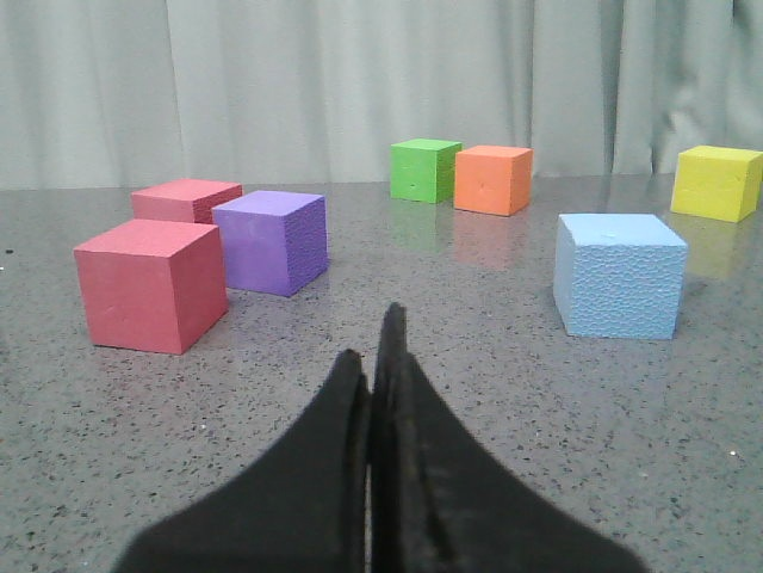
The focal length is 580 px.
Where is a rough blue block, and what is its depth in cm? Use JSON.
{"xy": [621, 263], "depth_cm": 33.4}
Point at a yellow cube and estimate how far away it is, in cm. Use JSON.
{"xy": [717, 185], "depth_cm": 56.4}
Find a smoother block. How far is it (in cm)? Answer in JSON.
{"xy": [422, 164], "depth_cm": 64.5}
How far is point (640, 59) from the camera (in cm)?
71.8
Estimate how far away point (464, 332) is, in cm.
36.0
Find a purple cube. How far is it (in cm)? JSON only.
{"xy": [271, 229], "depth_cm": 40.1}
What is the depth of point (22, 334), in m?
0.37
